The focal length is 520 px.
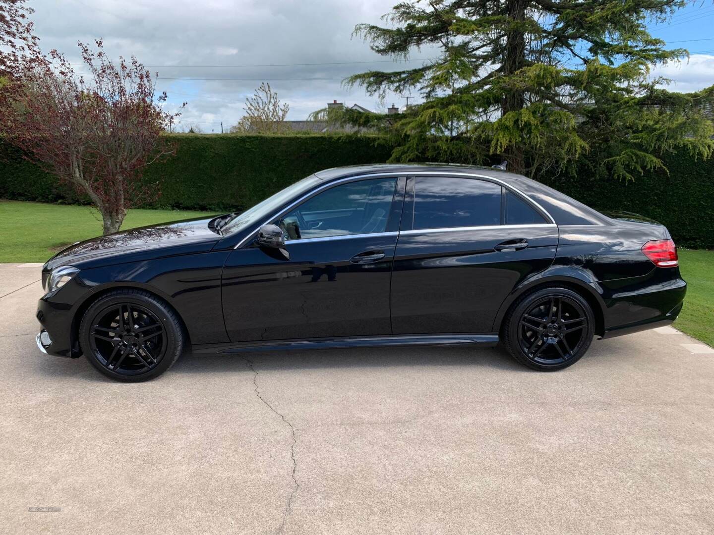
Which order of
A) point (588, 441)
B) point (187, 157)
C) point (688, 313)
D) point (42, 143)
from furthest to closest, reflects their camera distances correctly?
point (187, 157) → point (42, 143) → point (688, 313) → point (588, 441)

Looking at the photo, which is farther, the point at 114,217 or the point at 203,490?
the point at 114,217

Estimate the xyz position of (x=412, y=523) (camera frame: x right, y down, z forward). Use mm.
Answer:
(248, 1147, 2311)

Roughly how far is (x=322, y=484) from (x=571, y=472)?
1299 millimetres

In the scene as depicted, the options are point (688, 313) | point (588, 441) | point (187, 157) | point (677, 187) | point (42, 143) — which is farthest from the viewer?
point (187, 157)

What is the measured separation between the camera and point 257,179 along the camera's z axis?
15953 mm

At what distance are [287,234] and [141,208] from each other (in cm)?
1483

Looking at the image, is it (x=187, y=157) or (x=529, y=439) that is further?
(x=187, y=157)

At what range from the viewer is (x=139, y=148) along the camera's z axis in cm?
869

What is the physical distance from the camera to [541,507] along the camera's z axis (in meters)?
2.42

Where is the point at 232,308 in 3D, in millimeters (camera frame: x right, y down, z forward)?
(-879, 292, 3637)

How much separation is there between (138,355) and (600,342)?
389cm

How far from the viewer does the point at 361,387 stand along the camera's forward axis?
12.0ft

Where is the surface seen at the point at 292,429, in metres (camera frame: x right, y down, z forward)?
(-0.38, 0.97, 3.09)

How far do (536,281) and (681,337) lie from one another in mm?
2048

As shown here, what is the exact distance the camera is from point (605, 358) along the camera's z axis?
4.27 metres

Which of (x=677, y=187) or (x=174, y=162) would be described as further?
(x=174, y=162)

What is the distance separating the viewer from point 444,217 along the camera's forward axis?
386 centimetres

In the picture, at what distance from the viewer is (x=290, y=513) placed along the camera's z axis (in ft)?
7.77

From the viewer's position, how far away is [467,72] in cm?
959

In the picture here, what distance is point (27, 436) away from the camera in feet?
9.76

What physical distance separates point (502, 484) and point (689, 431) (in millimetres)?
1390

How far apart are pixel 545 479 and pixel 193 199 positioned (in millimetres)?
15654
